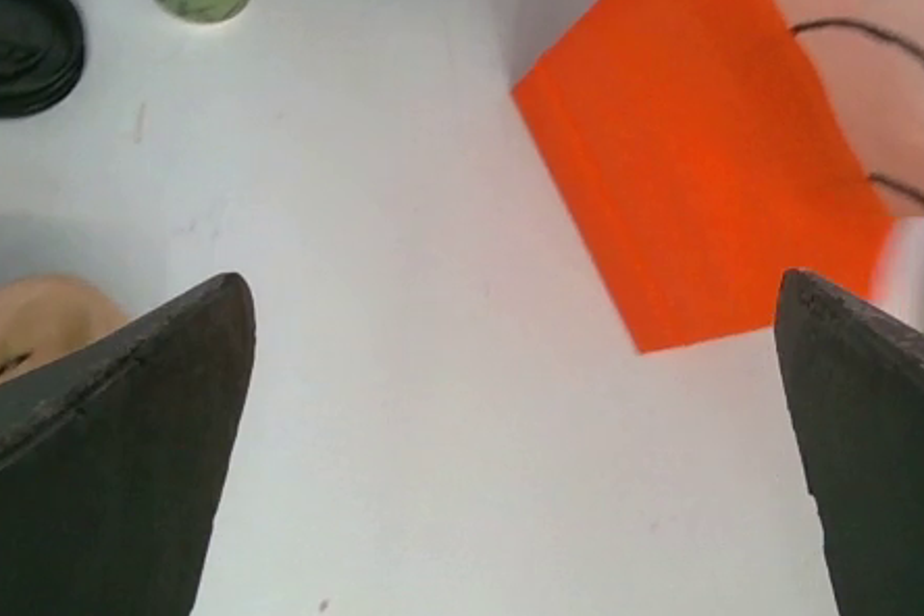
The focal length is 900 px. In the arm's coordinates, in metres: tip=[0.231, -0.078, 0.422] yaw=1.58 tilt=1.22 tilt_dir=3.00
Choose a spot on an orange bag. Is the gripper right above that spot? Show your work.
Orange bag: pixel (766, 109)
Going straight down, the gripper lands at: (248, 418)
Gap right in the picture ≈ 0.207 m
Gap up in the picture ≈ 0.137 m
Picture right, in the arm's axes = (cos(yaw), sin(yaw)) = (cos(1.58), sin(1.58)) = (-0.009, 1.000)
Picture up, in the arm's axes = (-sin(yaw), cos(yaw)) = (-1.000, -0.009)
Move = gap right × picture right + gap up × picture up = 0.207 × (-0.009, 1.000) + 0.137 × (-1.000, -0.009) = (-0.139, 0.206) m
Target = tip + move = (0.231, -0.078) + (-0.139, 0.206) = (0.092, 0.128) m
Distance to move = √((-0.139)² + 0.206²) = 0.249 m
Lined up (within 0.02 m)? 0.249 ≥ 0.02, so no
